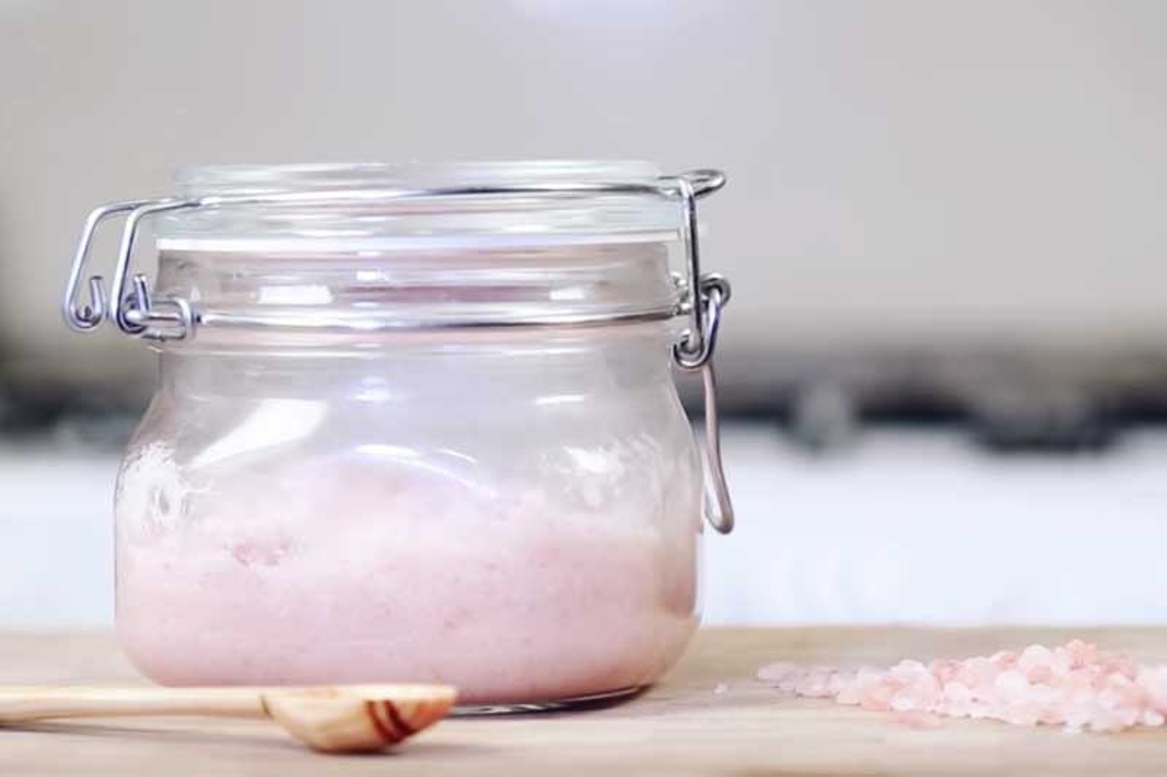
depth at the clear glass lid (mm) = 579
distance between the clear glass lid at (423, 210) and the glass jar at (415, 424) (mm) = 40
the metal bail closure observed depth (mm) = 606
the glass jar distance from viewpoint (mm) = 572
pixel (207, 344) / the metal bail closure at (705, 340) distance (mm) = 95
camera-to-pixel (540, 372) distance (mm) = 582
